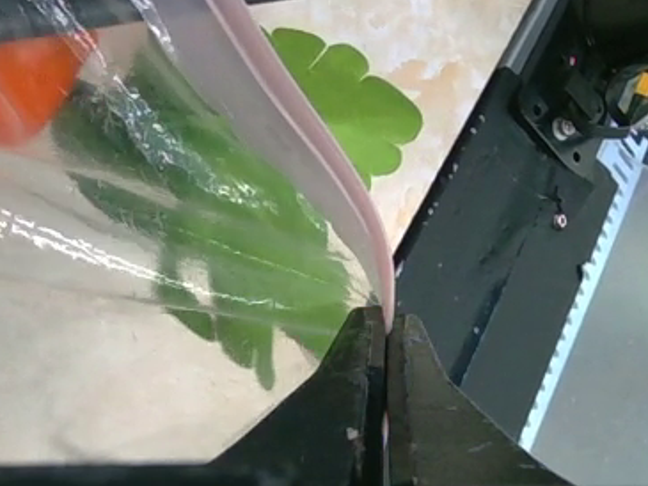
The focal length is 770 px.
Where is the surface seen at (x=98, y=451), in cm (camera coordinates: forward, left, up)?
(29.3, 8.3, -7.8)

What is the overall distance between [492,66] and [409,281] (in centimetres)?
13.6

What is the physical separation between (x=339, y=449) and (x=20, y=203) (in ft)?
0.716

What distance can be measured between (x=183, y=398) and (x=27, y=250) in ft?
0.272

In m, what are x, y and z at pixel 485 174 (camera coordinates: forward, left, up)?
(0.406, -0.087, 0.037)

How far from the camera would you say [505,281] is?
0.407 m

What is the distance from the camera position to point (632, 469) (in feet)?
1.514

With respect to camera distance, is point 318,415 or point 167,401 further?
point 167,401

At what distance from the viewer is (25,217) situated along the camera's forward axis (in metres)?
0.274

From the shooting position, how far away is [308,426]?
0.091 metres

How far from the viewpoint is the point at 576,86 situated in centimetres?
42.9

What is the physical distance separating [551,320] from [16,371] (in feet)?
0.908

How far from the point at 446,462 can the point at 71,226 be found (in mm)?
227

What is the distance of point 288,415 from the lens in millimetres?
95

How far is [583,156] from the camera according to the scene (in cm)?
44.4

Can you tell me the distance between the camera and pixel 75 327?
0.947 ft

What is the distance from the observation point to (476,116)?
0.411m

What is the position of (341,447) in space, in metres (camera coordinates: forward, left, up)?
(0.085, -0.002, -0.023)

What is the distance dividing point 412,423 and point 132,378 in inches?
8.84
